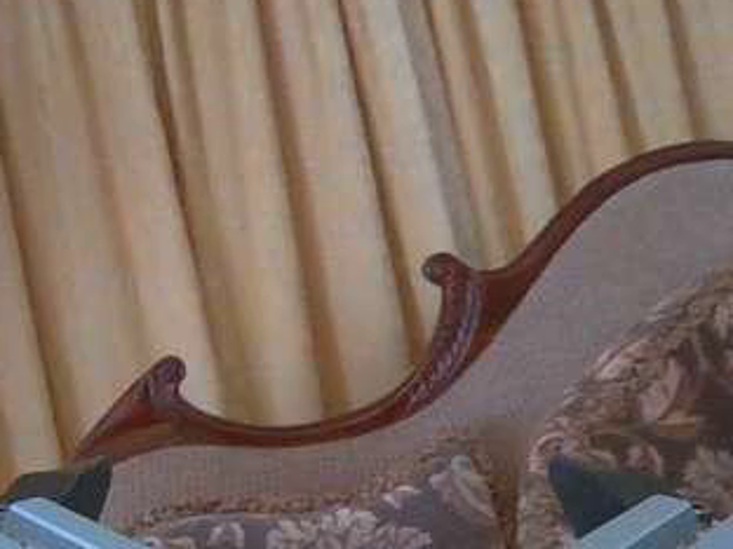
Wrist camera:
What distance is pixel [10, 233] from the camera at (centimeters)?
214.1cm.
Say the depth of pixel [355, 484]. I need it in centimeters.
160.9cm.
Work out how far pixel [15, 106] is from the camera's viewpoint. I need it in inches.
84.1in.
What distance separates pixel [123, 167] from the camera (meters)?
2.185m.
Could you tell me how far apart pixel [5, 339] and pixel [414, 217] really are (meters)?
1.030m.
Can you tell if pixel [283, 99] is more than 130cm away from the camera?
Yes.
